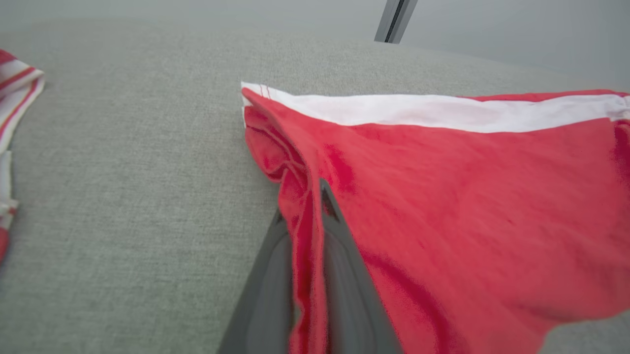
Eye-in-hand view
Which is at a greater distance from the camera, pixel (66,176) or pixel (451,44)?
pixel (451,44)
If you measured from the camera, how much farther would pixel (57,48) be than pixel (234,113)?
3.7 cm
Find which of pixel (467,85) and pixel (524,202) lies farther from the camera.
pixel (467,85)
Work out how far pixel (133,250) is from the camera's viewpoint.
11.4 cm
